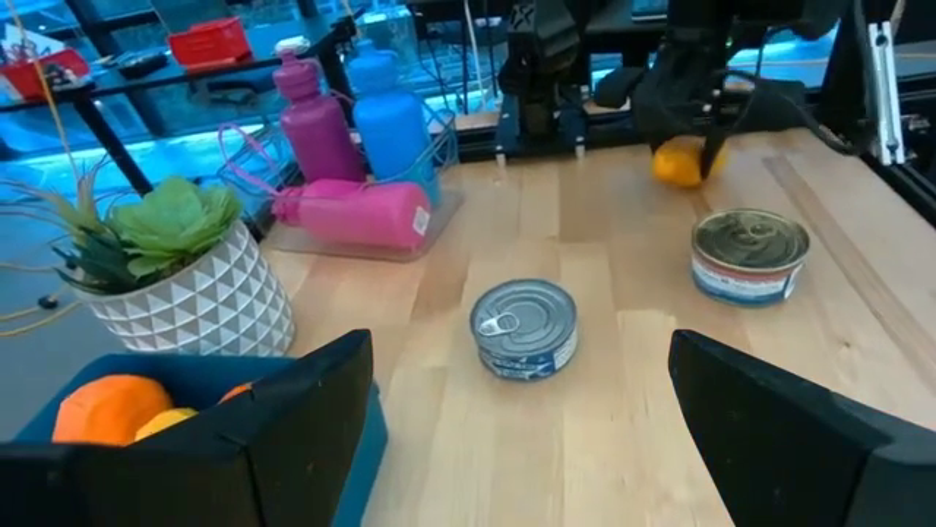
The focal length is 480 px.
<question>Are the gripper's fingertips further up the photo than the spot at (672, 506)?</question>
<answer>yes</answer>
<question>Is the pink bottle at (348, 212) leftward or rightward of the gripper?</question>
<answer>left</answer>
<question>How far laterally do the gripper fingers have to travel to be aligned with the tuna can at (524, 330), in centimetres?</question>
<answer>right: 3.1cm</answer>
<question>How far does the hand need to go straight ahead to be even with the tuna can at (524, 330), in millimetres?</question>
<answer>245mm</answer>
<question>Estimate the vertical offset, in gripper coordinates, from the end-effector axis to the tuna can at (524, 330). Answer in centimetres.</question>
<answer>down: 12.3cm</answer>
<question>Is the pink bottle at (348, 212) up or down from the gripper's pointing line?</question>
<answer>down</answer>
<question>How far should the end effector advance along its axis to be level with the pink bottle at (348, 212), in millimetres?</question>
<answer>401mm</answer>
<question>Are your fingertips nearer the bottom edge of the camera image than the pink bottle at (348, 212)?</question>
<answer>yes</answer>
